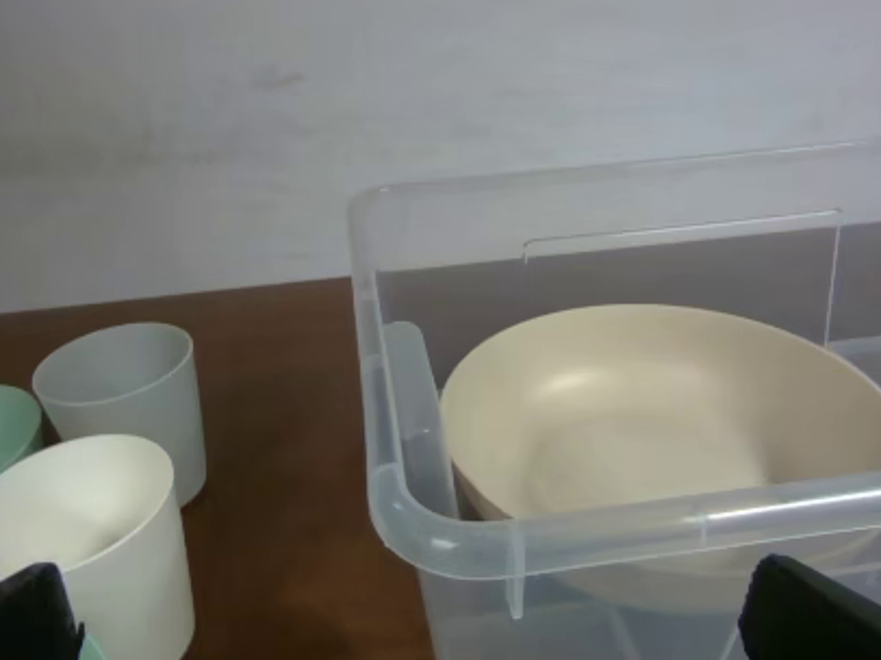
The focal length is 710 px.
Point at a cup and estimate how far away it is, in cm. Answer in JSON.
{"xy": [94, 404], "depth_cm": 31.8}
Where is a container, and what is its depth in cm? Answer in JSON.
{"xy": [856, 242], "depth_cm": 42.3}
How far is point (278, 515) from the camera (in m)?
0.36
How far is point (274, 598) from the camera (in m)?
0.32
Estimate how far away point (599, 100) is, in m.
0.57
